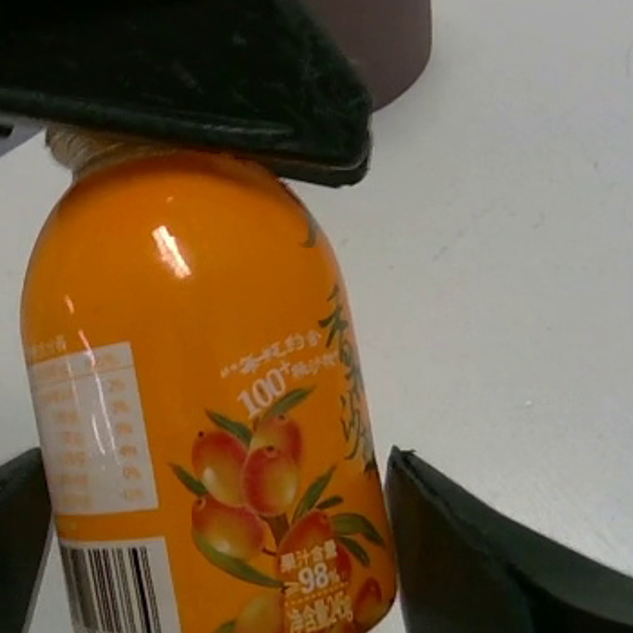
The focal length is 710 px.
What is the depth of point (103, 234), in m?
0.115
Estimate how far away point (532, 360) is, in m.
0.390
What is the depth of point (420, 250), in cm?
45.4
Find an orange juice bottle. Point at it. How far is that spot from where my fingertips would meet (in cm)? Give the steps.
Where the fingertips would meet: pixel (220, 467), depth ≈ 14.9 cm
Orange juice bottle: pixel (190, 351), depth ≈ 11.1 cm
Ahead = object depth - fingertip depth = 11.1 - 14.9 = -3.8 cm
Right of the fingertips ≈ -0.3 cm
Down from the fingertips ≈ -2.2 cm
Straight-line distance = √(ahead² + right² + down²) = √((-3.8)² + (-0.3)² + (-2.2)²) = 4.4 cm
